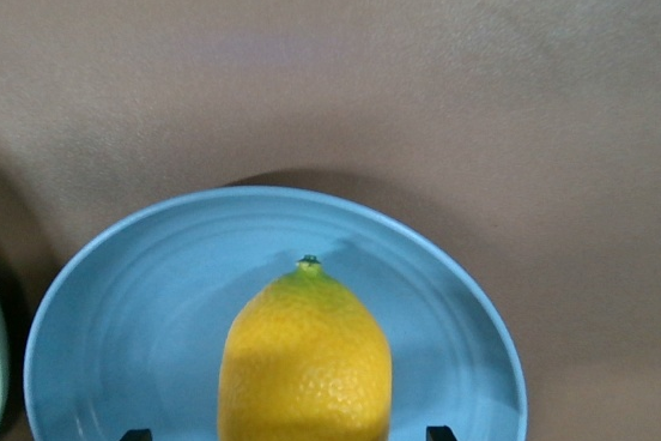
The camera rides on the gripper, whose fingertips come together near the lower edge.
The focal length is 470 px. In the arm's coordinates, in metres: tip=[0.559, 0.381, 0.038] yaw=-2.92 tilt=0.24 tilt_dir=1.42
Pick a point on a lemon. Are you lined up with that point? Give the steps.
Lemon: at (303, 390)
Spot straight below the gripper: (291, 434)
Gap right in the image ~ 0.006 m
Gap up in the image ~ 0.028 m
Image right, in the arm's axes = (cos(yaw), sin(yaw)) = (cos(-2.92), sin(-2.92)) = (-0.976, -0.220)
Image up, in the arm's axes = (-sin(yaw), cos(yaw)) = (0.220, -0.976)
Move = gap right * image right + gap up * image up = 0.006 * (-0.976, -0.220) + 0.028 * (0.220, -0.976) = (0.000, -0.029) m
Goal = tip + move = (0.559, 0.381) + (0.000, -0.029) = (0.559, 0.352) m
Distance to move = sqrt(0.000**2 + (-0.029)**2) = 0.029 m
Lined up (within 0.02 m)? 0.029 >= 0.02, so no
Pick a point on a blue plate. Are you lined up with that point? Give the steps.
Blue plate: at (103, 334)
Spot straight below the gripper: (291, 434)
Gap right in the image ~ -0.079 m
Gap up in the image ~ 0.023 m
Image right, in the arm's axes = (cos(yaw), sin(yaw)) = (cos(-2.92), sin(-2.92)) = (-0.976, -0.220)
Image up, in the arm's axes = (-sin(yaw), cos(yaw)) = (0.220, -0.976)
Move = gap right * image right + gap up * image up = -0.079 * (-0.976, -0.220) + 0.023 * (0.220, -0.976) = (0.082, -0.005) m
Goal = tip + move = (0.559, 0.381) + (0.082, -0.005) = (0.641, 0.376) m
Distance to move = sqrt(0.082**2 + (-0.005)**2) = 0.082 m
Lined up (within 0.02 m)? 0.082 >= 0.02, so no
